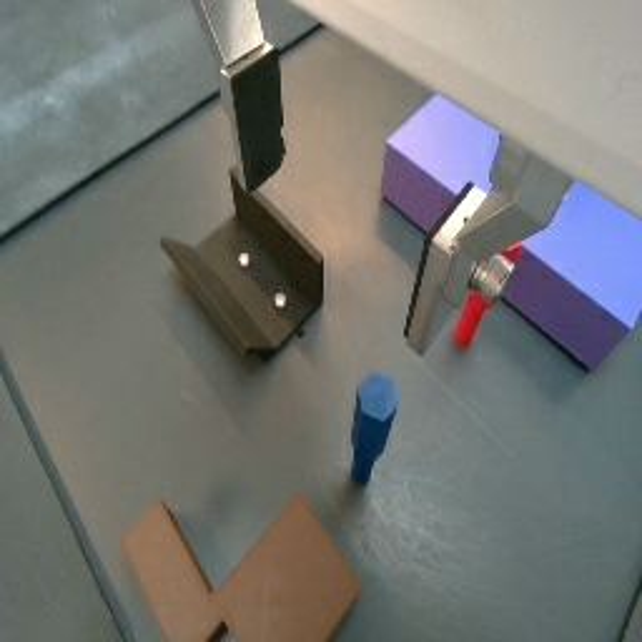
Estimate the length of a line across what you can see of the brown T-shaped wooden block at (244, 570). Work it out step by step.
True span ≈ 13.0 cm
Opposite edges: (137, 575), (350, 567)
Span in the image = √((350 - 137)² + (575 - 567)²) = 213 px
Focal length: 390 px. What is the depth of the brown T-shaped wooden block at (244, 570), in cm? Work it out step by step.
Depth = focal length · true span / span in the image = 390 · 13.0 / 213 = 23.8 cm
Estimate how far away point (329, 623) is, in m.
0.227
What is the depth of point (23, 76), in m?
0.395
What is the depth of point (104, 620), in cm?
24.4
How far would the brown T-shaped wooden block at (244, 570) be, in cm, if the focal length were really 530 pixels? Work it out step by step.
Depth = focal length · true span / span in the image = 530 · 13.0 / 213 = 32.3 cm
